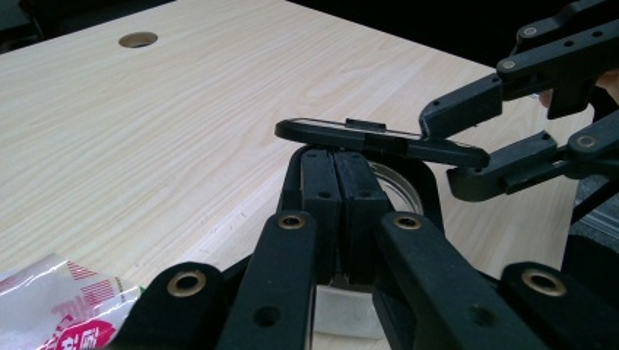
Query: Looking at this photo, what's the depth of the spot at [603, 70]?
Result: Somewhere near 14.1 centimetres.
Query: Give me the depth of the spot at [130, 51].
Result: The depth is 40.2 centimetres.
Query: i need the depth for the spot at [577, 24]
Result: Somewhere near 14.7 centimetres.
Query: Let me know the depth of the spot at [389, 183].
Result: The camera is 16.7 centimetres from the spot at [389, 183].
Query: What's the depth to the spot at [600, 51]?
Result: The depth is 13.4 centimetres.
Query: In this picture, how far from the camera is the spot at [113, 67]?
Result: Approximately 37.3 centimetres.
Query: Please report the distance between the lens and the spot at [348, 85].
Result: Around 36.9 centimetres.
